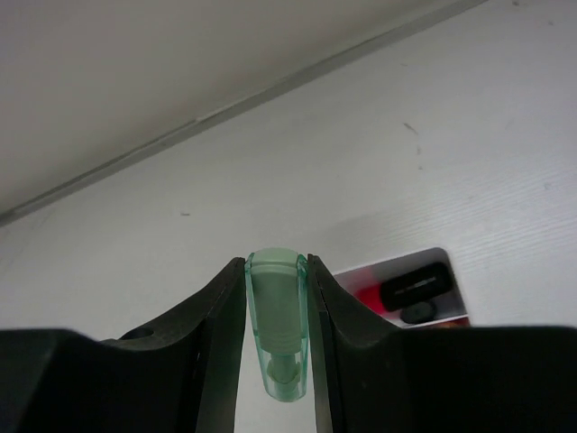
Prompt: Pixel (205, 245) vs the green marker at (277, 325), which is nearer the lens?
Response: The green marker at (277, 325)

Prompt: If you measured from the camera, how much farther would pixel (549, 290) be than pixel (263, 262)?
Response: 17 cm

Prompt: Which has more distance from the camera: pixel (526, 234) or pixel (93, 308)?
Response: Pixel (93, 308)

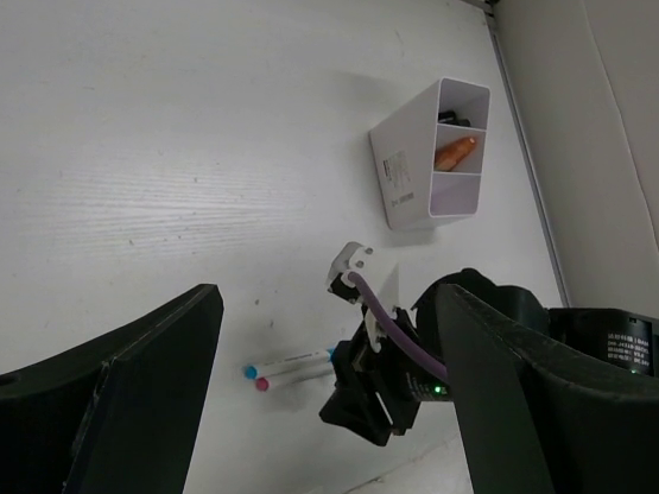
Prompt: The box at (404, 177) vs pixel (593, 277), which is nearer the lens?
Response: The box at (404, 177)

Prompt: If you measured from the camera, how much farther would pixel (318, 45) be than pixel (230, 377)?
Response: 16 cm

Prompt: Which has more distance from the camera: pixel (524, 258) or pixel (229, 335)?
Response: Pixel (524, 258)

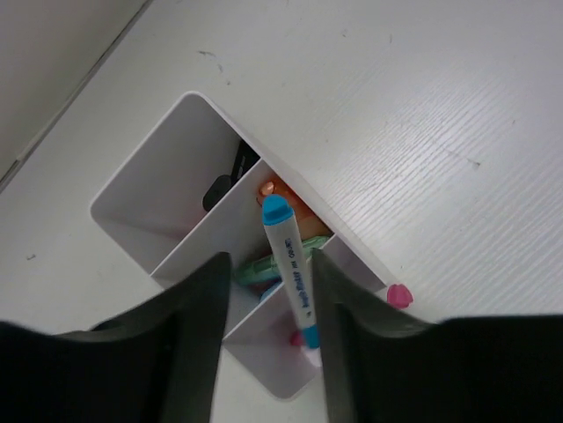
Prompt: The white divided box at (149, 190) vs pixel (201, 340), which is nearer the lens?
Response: Pixel (201, 340)

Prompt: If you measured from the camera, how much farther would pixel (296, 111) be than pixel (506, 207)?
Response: 7 cm

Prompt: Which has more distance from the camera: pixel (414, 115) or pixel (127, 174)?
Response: Pixel (414, 115)

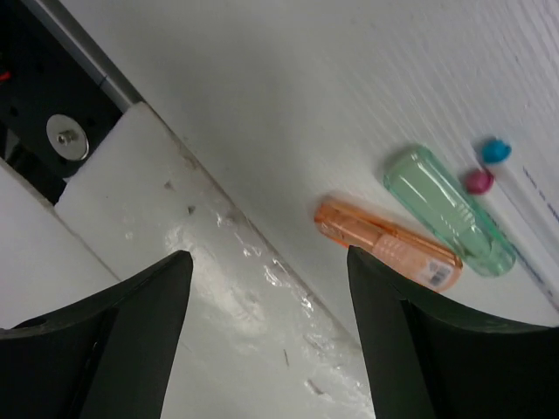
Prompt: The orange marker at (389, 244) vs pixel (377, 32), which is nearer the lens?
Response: Pixel (377, 32)

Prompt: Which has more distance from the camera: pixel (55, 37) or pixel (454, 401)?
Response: Pixel (55, 37)

